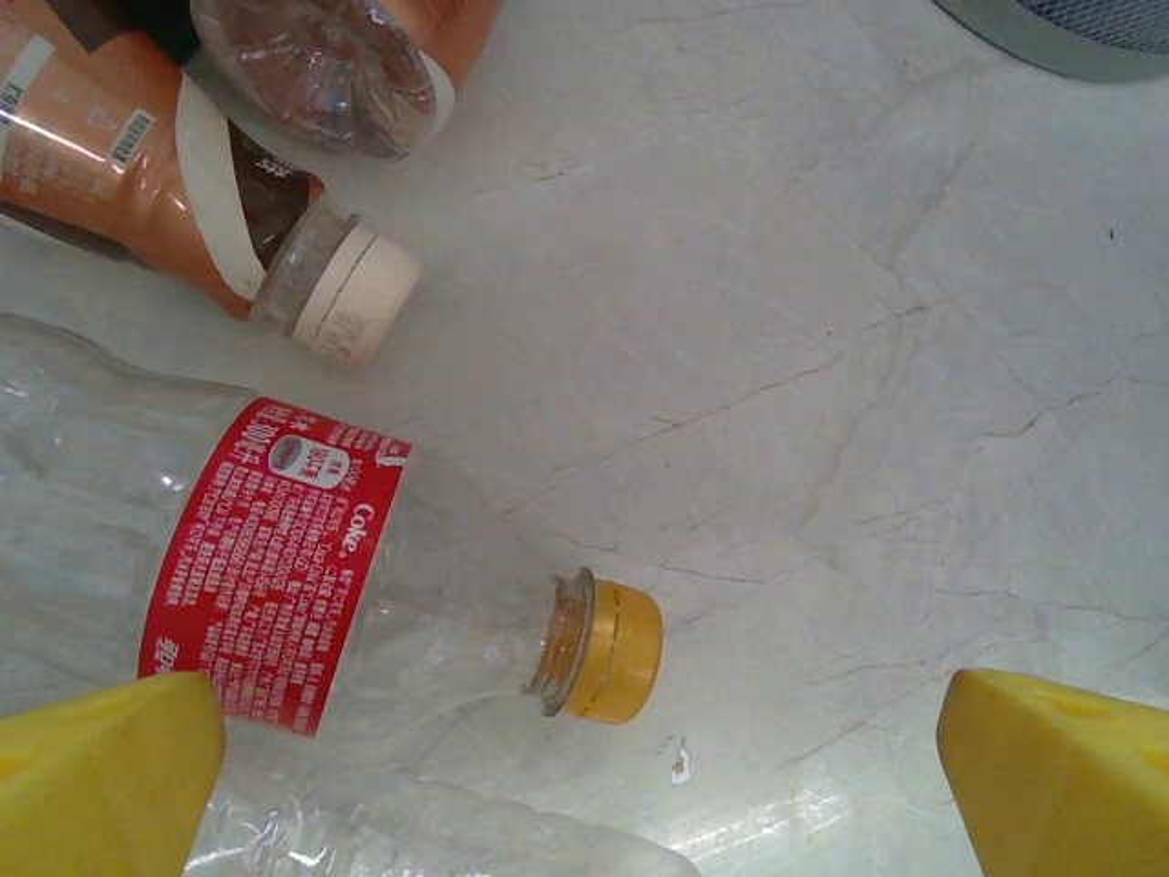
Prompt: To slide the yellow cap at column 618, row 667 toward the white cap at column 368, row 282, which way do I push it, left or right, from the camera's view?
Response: left

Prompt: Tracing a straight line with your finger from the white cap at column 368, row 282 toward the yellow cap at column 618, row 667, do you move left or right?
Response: right

